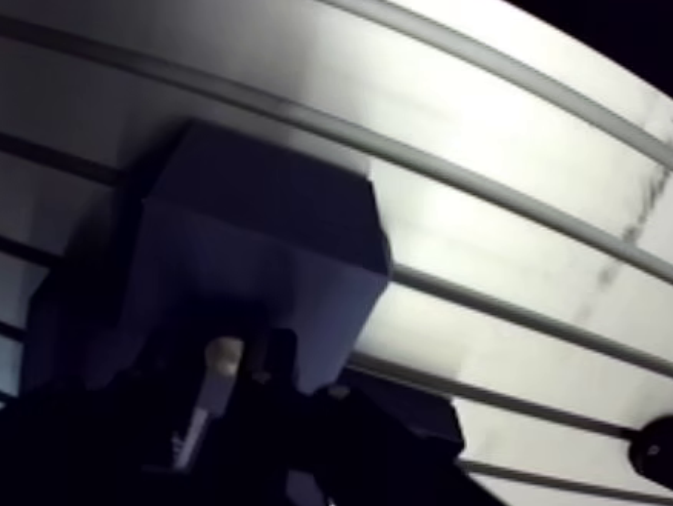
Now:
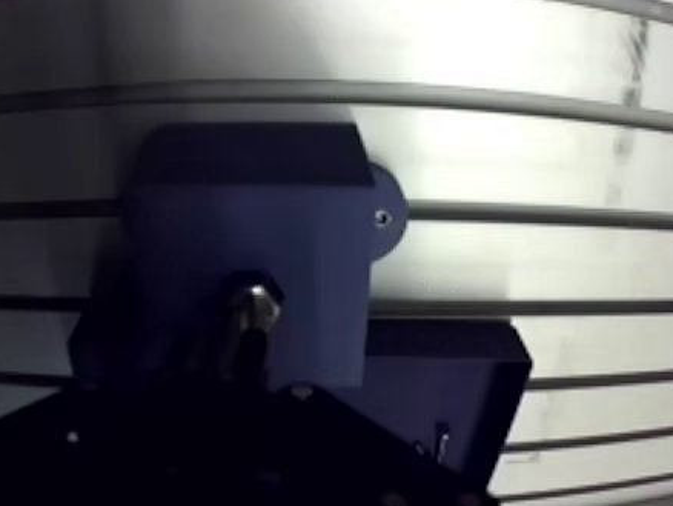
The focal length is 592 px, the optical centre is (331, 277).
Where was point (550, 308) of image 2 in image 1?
[490, 398]
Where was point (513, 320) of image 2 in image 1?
[454, 400]
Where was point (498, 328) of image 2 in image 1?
[440, 404]
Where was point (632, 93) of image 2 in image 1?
[633, 231]
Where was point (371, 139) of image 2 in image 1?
[381, 197]
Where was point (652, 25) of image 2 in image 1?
[672, 177]
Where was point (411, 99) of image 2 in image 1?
[431, 170]
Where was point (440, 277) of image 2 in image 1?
[403, 343]
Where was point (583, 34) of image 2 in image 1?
[610, 166]
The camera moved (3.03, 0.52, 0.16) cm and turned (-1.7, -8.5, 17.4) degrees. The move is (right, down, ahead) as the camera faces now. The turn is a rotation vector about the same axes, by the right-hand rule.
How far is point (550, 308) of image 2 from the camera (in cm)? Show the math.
Match in image 1: (490, 398)
Lens distortion: too large to triangulate
Depth ~ 28.4 cm
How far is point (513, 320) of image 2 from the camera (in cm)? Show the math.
Match in image 1: (454, 400)
Lens distortion: too large to triangulate
Depth ~ 28.2 cm
